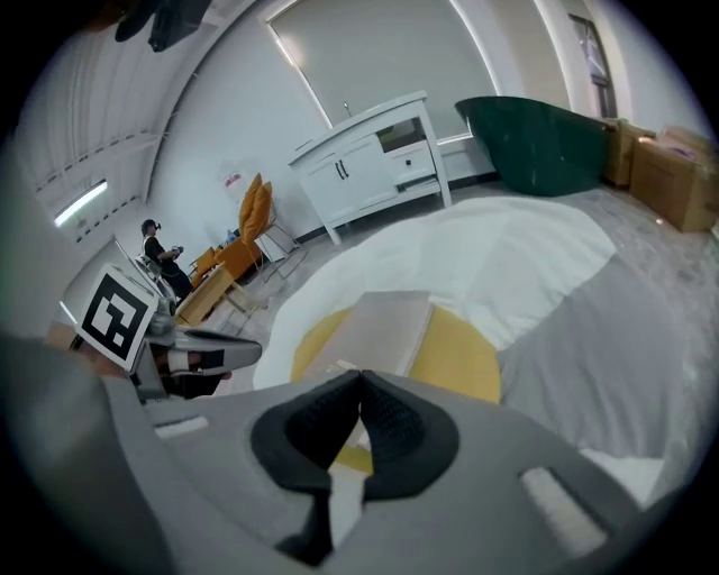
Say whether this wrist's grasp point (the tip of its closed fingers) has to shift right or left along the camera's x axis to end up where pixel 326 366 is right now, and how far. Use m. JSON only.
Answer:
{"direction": "left", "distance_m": 0.056}

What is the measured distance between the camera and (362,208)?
3.857 feet

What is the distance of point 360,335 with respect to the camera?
30.0 cm

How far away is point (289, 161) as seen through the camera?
97.1 centimetres

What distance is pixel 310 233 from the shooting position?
1.96 m

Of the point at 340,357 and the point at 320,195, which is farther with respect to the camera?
the point at 320,195

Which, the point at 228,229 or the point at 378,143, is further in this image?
the point at 228,229

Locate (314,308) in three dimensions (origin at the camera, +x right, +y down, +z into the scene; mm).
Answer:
(-139, 50, 474)

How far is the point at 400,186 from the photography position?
1037mm

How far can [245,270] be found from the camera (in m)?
1.98

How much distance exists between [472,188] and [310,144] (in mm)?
1316

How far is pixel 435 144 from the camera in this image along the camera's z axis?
0.78 meters

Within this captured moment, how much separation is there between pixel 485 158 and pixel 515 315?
1.60m

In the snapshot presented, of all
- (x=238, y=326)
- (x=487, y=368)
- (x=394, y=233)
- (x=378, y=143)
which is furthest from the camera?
(x=238, y=326)

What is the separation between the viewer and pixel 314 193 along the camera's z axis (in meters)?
1.15

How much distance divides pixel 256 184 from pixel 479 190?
6.317 feet

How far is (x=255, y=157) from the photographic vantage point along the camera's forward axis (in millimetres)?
1379

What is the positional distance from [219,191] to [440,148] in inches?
103.75

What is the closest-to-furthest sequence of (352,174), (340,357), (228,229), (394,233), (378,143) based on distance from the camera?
(340,357), (394,233), (378,143), (352,174), (228,229)

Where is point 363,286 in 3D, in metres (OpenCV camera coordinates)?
(0.003, -0.012, 0.498)

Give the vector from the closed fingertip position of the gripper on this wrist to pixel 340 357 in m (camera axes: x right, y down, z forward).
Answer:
(-0.030, 0.062, 0.174)

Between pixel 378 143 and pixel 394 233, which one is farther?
pixel 378 143

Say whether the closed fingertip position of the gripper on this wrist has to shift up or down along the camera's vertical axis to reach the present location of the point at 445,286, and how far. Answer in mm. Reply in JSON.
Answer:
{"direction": "up", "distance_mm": 62}

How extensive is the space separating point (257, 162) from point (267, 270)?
4.129ft

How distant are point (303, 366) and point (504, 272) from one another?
1.460 ft

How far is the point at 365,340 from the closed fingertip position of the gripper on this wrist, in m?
0.18

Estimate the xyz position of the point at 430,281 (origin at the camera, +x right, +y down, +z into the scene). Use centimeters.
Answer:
(16.2, -2.3, 38.7)
